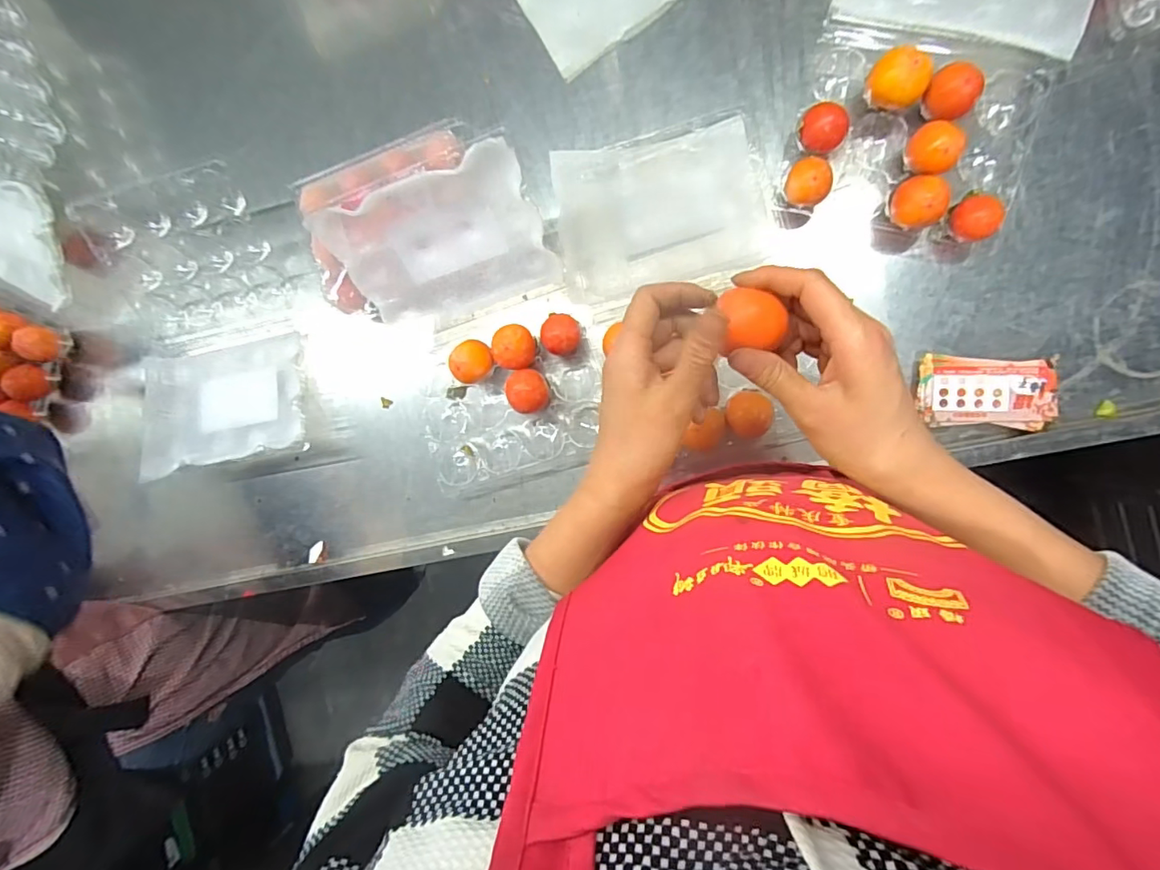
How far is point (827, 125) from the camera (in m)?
0.474
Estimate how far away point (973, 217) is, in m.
0.455
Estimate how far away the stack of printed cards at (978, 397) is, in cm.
47.7
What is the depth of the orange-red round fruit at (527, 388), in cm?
54.0
